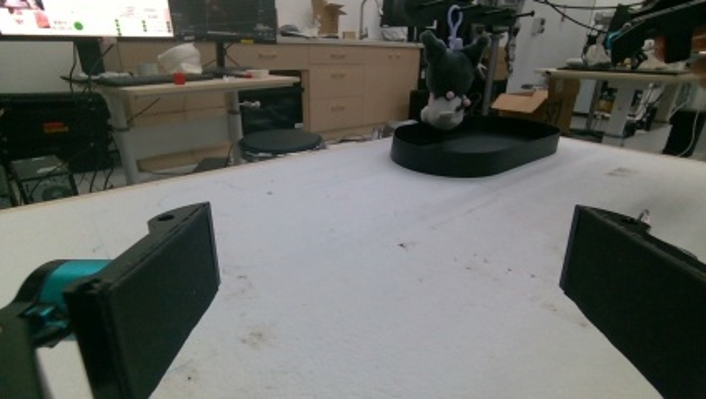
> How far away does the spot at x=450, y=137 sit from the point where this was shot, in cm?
58.8 cm
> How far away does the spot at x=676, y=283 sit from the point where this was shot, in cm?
6.5 cm
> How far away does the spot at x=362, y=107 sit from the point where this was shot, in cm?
314.6 cm
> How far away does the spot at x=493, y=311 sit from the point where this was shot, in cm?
20.3 cm
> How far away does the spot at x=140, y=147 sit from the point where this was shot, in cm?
169.1 cm
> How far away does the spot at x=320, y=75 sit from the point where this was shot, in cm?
282.0 cm
